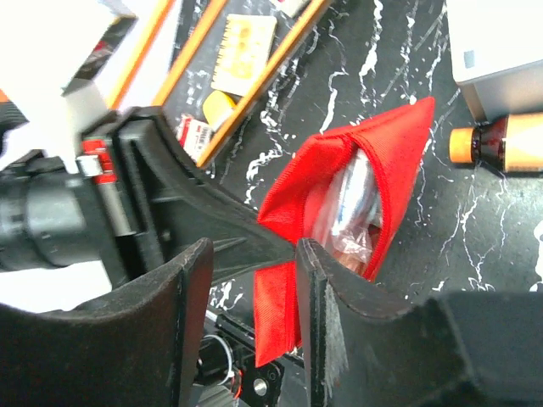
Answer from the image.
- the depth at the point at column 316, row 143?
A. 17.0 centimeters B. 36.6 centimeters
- A.
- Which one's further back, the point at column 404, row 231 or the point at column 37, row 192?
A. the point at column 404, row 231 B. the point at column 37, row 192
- A.
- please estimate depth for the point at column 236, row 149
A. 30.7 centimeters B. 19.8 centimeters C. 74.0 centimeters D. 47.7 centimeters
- D.
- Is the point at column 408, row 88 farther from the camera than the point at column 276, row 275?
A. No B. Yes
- B.
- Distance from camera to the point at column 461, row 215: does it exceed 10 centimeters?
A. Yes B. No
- A.
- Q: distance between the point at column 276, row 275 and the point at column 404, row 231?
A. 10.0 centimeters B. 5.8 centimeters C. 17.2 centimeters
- C.
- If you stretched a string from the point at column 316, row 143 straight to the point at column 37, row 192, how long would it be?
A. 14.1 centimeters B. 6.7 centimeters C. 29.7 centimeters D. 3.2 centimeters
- A.
